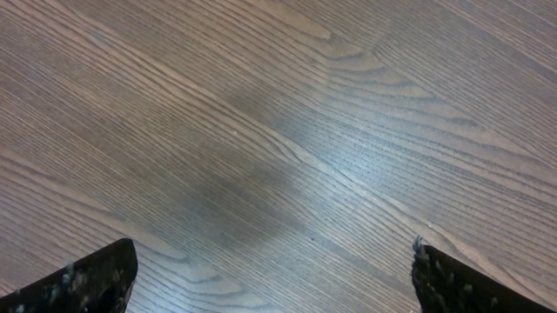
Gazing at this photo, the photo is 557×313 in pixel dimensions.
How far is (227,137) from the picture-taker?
302 millimetres

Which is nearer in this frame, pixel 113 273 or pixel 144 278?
pixel 113 273

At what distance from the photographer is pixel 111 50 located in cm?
30.1

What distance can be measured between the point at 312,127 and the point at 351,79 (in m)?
0.067

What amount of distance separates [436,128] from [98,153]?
0.364 metres

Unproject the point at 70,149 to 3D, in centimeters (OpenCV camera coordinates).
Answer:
(-22.3, -0.8, 30.0)

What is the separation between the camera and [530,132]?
0.307 metres

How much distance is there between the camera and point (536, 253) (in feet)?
1.002

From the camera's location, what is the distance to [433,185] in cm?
30.4

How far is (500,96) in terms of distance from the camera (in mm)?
307

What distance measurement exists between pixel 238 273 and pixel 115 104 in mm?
223

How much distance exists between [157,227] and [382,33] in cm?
32.0

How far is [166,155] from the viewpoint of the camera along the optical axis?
0.301 metres

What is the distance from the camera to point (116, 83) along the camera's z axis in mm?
301

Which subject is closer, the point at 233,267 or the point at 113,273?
the point at 113,273

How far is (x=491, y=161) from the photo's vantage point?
12.04 inches

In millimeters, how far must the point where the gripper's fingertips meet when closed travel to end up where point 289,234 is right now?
213

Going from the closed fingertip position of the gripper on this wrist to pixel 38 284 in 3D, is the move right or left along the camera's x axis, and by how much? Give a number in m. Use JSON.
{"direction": "left", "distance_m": 0.052}

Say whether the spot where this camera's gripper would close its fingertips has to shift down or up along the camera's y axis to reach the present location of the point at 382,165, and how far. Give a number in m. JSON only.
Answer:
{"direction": "up", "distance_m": 0.024}

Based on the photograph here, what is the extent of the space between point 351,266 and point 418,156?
0.138m

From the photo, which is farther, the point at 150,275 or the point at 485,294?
the point at 150,275

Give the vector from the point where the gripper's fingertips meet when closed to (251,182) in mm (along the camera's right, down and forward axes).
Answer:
(-29, -7, 206)

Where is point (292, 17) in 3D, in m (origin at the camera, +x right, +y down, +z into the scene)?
(0.015, -0.150, 0.304)

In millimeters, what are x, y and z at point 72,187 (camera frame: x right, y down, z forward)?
(-221, 33, 300)

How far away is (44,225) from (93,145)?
100mm
